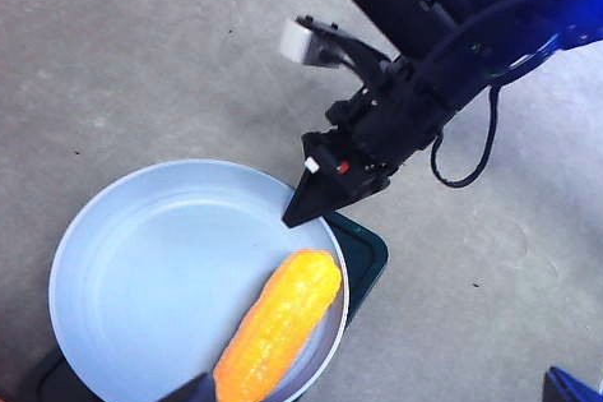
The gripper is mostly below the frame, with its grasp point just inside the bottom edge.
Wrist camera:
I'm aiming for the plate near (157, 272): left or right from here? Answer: Left
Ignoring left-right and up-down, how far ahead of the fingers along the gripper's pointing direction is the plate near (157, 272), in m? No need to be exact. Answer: 0.32 m
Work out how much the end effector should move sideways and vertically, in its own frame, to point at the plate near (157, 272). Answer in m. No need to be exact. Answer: Left: 0.18 m; down: 0.11 m
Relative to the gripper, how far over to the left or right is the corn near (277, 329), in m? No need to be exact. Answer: Left: 0.08 m
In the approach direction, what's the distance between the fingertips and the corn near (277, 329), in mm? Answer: 262 mm
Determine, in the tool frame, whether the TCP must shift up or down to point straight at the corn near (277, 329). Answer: Down
